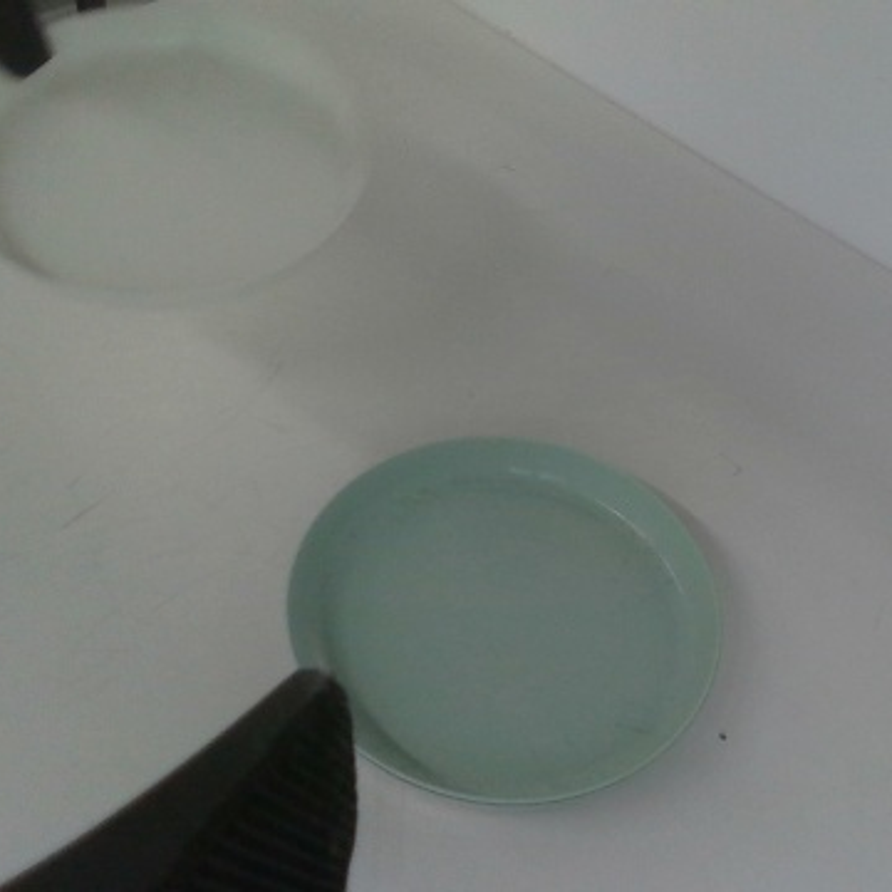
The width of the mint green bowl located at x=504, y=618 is 18.8 centimeters.
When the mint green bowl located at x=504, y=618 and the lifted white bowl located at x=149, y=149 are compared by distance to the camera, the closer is the mint green bowl.
